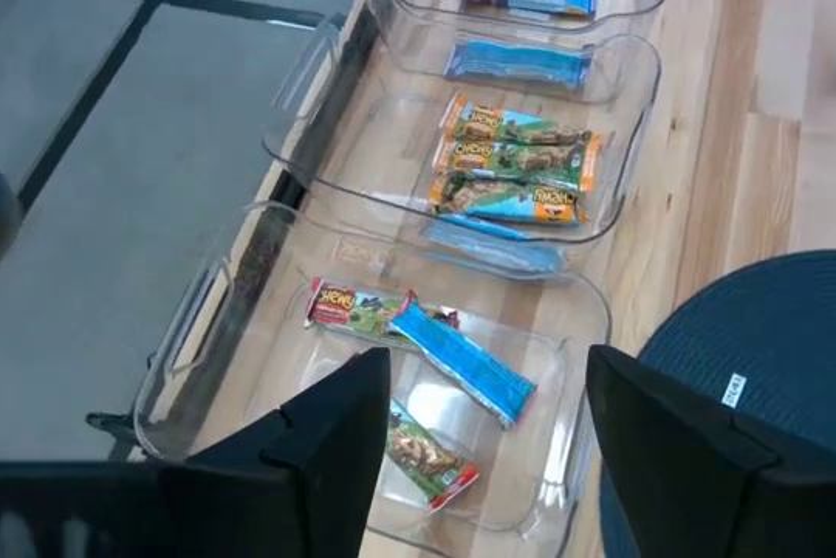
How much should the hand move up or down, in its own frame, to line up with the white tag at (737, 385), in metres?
0.135 m down
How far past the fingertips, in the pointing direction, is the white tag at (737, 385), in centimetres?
approximately 21.6 cm
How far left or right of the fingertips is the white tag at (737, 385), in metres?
0.199 m right
